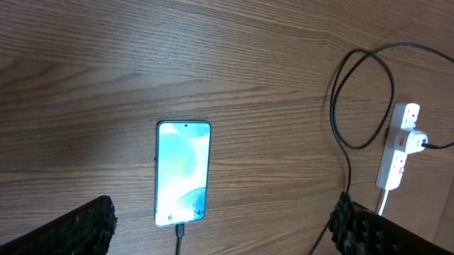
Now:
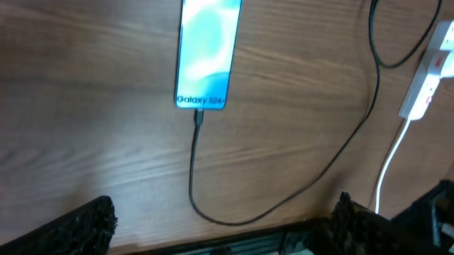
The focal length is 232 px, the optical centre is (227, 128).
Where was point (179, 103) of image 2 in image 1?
[159, 222]
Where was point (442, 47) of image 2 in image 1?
[402, 126]
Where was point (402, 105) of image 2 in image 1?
[378, 176]
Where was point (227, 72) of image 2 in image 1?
[203, 187]
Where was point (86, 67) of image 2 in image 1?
[69, 208]
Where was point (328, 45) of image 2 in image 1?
[297, 143]
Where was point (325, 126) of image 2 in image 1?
[305, 210]
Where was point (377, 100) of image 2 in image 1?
[353, 177]
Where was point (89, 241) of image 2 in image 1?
on the gripper
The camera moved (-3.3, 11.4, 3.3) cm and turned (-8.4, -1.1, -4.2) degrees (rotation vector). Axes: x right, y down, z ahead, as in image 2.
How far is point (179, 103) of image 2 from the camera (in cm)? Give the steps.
Match in image 1: (159, 222)
Lens distortion: small
Corrected for the turn = (159, 222) rotated by (8.4, 1.1, 4.2) degrees = (162, 179)
Disparity in y = 179 - 103 = 76 px
Pixels from centre = 179 - 128 = 51 px
Depth = (focal length * move down - pixels from centre * move ahead) / disparity = (232 * 11.4 - 51 * 3.3) / 76 = (2644.8 - 168.3) / 76 = 2476.5 / 76 = 32.6 cm
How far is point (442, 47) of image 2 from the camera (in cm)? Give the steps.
Match in image 1: (402, 126)
Lens distortion: small
Corrected for the turn = (402, 126) rotated by (8.4, 1.1, 4.2) degrees = (411, 105)
Disparity in y = 105 - 47 = 58 px
Pixels from centre = 105 - 128 = -23 px
Depth = (focal length * move down - pixels from centre * move ahead) / disparity = (232 * 11.4 - (-23) * 3.3) / 58 = (2644.8 - (-75.9)) / 58 = 2720.7 / 58 = 46.9 cm
